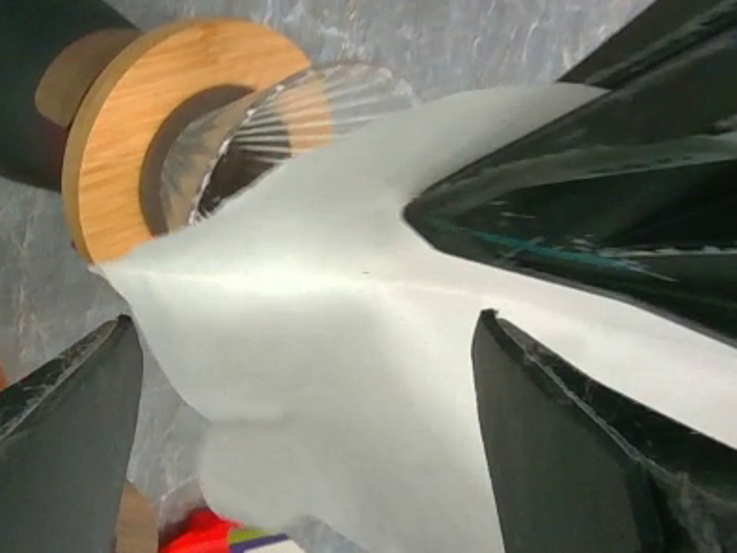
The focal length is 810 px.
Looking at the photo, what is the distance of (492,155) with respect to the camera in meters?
0.138

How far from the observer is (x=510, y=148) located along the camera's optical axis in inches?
5.32

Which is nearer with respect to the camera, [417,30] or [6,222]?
[6,222]

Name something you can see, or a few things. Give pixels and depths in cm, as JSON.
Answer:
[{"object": "dripper", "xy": [133, 157], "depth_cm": 23.3}, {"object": "filter", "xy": [348, 259], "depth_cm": 15.9}]

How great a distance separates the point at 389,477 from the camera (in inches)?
6.59

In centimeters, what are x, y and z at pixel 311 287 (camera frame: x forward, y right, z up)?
(16.0, -1.2, -0.2)

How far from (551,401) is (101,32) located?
0.760 feet

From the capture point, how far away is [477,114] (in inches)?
5.33

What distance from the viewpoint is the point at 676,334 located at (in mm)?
160

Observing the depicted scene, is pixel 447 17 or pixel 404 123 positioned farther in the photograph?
pixel 447 17

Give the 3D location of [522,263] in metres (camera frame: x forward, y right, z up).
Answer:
(0.149, 0.028, 0.002)

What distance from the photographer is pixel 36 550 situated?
0.299 feet

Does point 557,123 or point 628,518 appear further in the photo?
point 557,123

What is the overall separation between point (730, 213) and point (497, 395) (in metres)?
0.044

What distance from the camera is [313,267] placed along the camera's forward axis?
0.520ft

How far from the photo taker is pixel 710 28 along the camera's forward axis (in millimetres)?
114

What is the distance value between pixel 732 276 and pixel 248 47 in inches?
6.58
